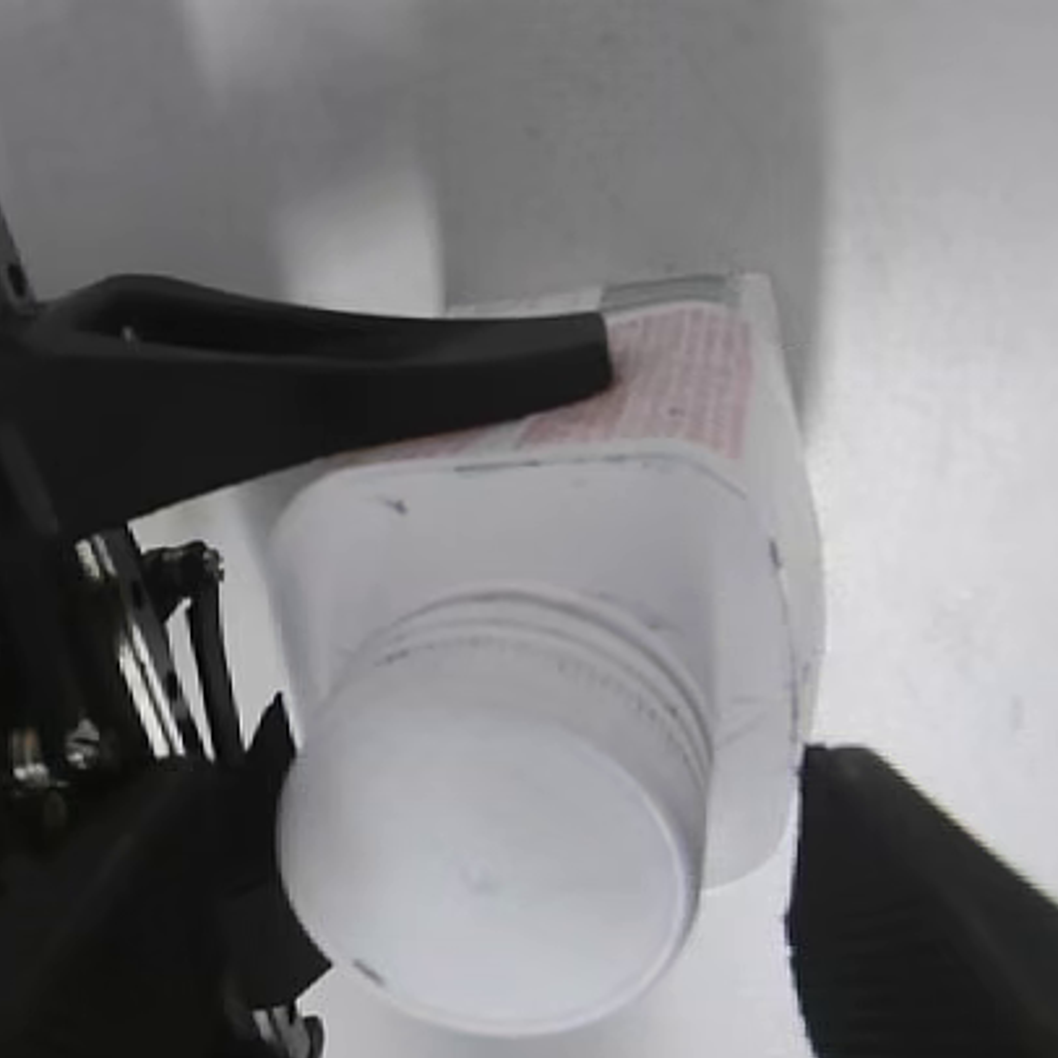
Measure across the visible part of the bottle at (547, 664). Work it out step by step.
Actual size ~ 6.9 cm
Edges: (538, 415), (561, 1027)
Size in pixels = sqrt((561 - 538)**2 + (1027 - 415)**2) = 612 px
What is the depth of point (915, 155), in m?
0.186
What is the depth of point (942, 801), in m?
0.237
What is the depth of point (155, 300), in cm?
17.8
